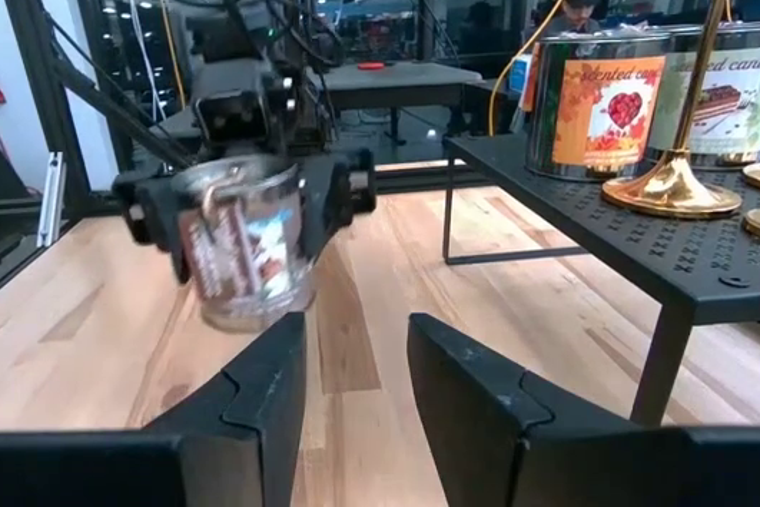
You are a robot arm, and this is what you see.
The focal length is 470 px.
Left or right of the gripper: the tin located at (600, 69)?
Right, judging by the image.

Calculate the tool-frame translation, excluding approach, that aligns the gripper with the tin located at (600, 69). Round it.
It's 18 centimetres right and 6 centimetres up in the gripper's frame.

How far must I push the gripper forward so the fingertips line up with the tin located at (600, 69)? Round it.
About 23 centimetres, forward only.

